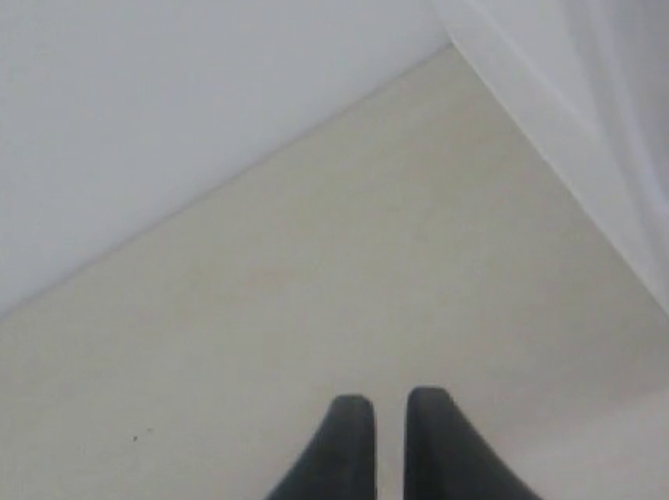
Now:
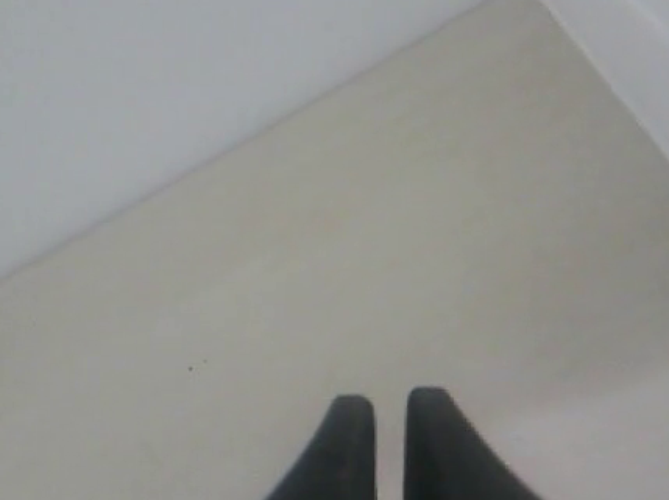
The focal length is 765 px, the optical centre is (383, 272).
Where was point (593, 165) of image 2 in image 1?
[521, 221]
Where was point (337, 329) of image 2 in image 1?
[280, 390]
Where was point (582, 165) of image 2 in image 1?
[511, 221]
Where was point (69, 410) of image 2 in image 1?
[11, 484]
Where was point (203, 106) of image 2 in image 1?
[145, 171]
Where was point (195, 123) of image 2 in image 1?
[137, 188]
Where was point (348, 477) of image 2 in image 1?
on the gripper
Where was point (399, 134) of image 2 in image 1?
[338, 193]
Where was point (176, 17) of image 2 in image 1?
[114, 88]
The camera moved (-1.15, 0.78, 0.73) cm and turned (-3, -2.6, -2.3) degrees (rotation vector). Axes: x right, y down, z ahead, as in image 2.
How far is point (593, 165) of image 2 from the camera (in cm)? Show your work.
Match in image 1: (521, 221)
Lens distortion: small
With the camera's turn undone = (521, 221) rotated by (3, 2.6, 2.3) degrees = (561, 186)
Parallax in x = 561 - 593 = -32 px
Pixels from centre = 561 - 383 = 178 px
Depth = (focal length * move right - pixels from centre * move ahead) / parallax = (765 * (-1.15) - 178 * 0.73) / (-32) = (-879.75 - 129.94) / (-32) = -1009.69 / (-32) = 31.6 cm
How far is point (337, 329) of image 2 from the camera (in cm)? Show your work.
Match in image 1: (280, 390)
Lens distortion: small
With the camera's turn undone = (280, 390) rotated by (3, 2.6, 2.3) degrees = (312, 345)
Parallax in x = 312 - 337 = -25 px
Pixels from centre = 312 - 383 = -71 px
Depth = (focal length * move right - pixels from centre * move ahead) / parallax = (765 * (-1.15) - (-71) * 0.73) / (-25) = (-879.75 - (-51.83)) / (-25) = -827.92 / (-25) = 33.1 cm
